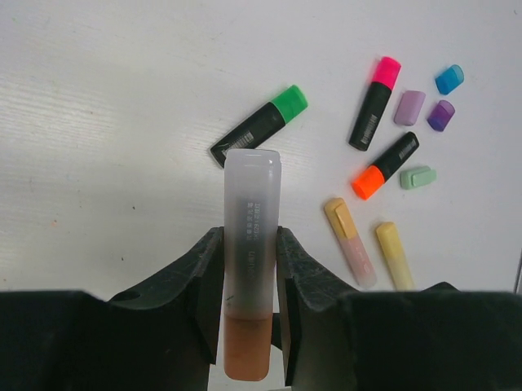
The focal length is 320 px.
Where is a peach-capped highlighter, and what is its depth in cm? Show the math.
Position in the image: (336, 209)
Edge pixels: (340, 247), (360, 239)
Size in the image = √((360 − 340)² + (247 − 239)²) = 22 px
Actual size ≈ 2.3 cm
Depth = focal length × actual size ÷ size in the image = 320 × 2.3 ÷ 22 = 33.5 cm
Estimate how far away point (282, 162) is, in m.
0.320
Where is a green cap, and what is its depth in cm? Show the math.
Position in the image: (290, 102)
Edge pixels: (283, 93), (298, 113)
Size in the image = √((298 − 283)² + (113 − 93)²) = 25 px
Actual size ≈ 2.4 cm
Depth = focal length × actual size ÷ size in the image = 320 × 2.4 ÷ 25 = 30.7 cm
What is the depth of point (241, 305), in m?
0.142
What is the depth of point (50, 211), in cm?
24.4
